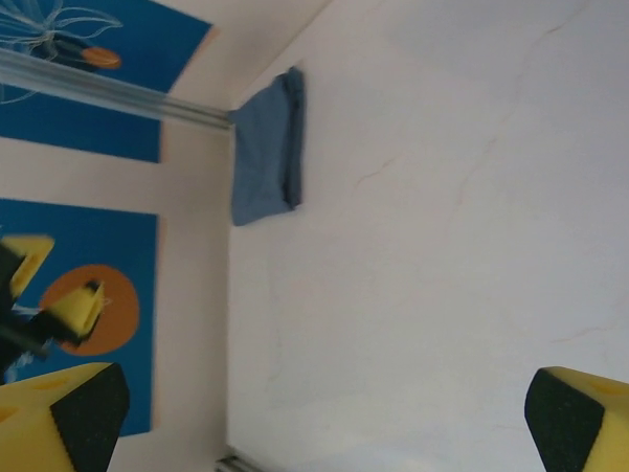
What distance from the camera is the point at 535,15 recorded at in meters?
0.351

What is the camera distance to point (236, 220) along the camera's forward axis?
0.776 m

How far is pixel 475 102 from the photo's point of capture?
15.48 inches

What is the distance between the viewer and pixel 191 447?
789 millimetres

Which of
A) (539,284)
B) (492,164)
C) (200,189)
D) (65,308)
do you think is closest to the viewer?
(539,284)

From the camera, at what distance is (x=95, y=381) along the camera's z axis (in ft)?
0.274

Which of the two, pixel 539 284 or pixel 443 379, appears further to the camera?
pixel 443 379

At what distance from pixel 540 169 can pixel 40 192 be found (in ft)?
2.542

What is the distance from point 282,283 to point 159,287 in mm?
294

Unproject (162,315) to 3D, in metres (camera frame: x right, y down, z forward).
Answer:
(-0.296, 0.155, 0.804)

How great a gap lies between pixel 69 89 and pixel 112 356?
502mm

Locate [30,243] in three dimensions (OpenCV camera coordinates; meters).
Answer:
(-0.273, 0.007, 0.396)

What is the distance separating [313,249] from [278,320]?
0.474 feet

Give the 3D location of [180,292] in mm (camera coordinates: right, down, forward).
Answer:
(-270, 114, 832)

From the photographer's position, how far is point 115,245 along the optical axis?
30.69 inches

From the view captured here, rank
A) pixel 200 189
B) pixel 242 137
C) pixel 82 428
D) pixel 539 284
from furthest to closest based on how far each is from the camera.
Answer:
pixel 200 189 > pixel 242 137 > pixel 539 284 > pixel 82 428

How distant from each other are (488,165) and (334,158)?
24.2 centimetres

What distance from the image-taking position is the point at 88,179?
77.4 centimetres

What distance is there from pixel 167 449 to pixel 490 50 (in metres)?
0.818

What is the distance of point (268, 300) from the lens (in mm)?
694

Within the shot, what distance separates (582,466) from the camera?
0.243 ft

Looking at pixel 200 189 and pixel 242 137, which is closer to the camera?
pixel 242 137

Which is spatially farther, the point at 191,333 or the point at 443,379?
the point at 191,333
